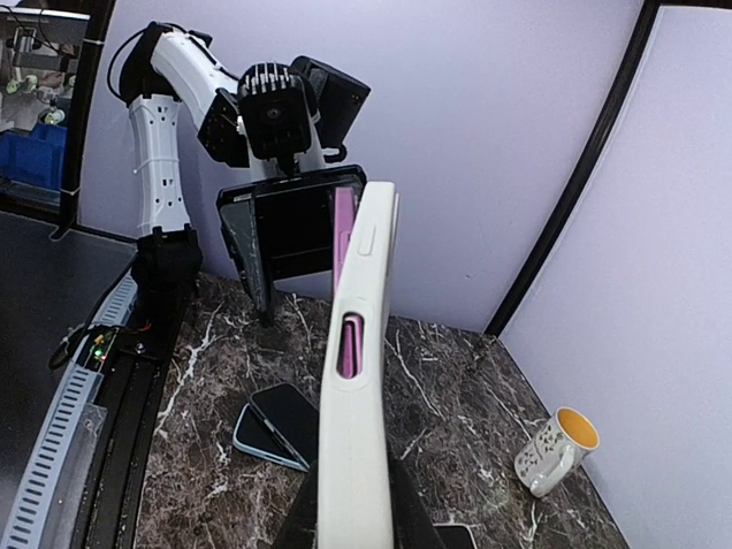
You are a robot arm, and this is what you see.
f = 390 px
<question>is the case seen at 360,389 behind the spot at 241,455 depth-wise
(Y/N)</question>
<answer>N</answer>
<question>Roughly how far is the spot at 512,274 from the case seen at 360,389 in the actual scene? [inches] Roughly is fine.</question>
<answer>37 in</answer>
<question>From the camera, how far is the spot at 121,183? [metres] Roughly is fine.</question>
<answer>0.63 m</answer>
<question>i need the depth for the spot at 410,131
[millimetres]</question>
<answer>709 mm</answer>
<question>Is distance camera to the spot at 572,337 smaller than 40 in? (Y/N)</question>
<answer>Y</answer>
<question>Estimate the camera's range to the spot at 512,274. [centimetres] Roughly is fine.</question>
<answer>93 cm</answer>
